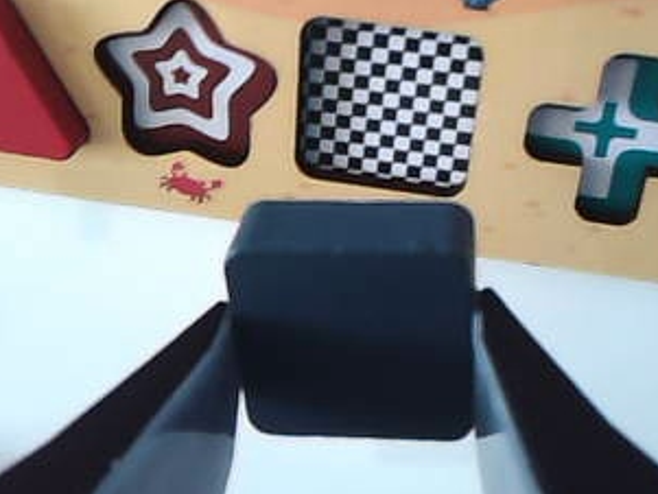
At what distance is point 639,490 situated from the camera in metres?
0.077

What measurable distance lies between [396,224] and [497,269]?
9.5cm

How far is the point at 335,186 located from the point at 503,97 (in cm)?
3.9

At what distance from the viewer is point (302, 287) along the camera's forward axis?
0.383 feet

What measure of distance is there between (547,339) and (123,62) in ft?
0.343

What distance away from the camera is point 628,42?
171mm

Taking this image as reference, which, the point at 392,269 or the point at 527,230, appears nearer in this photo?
the point at 392,269

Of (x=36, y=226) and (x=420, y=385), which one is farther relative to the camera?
(x=36, y=226)

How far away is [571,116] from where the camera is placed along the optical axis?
0.607 feet

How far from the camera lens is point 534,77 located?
0.179 metres

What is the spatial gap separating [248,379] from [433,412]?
2.3cm

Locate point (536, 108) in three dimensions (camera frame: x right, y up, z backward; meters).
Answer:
(0.040, 0.026, -0.186)

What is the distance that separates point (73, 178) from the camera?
0.212 m

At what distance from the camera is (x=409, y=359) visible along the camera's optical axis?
121 mm

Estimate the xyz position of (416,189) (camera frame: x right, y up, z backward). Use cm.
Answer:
(1.7, 1.2, -19.8)

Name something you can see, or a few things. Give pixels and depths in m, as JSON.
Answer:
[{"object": "cube", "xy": [350, 315], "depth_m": 0.118}]

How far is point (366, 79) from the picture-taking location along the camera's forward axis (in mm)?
189
